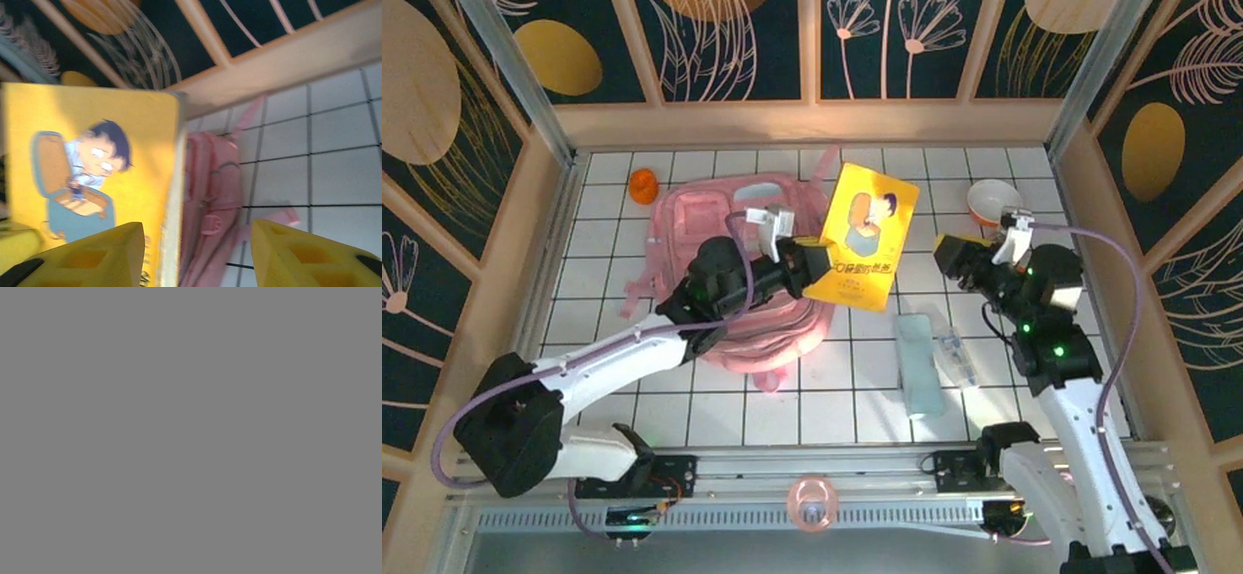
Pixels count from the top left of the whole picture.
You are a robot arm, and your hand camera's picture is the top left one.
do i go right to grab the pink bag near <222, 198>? Yes.
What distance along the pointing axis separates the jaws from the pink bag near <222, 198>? Approx. 10.8 in.
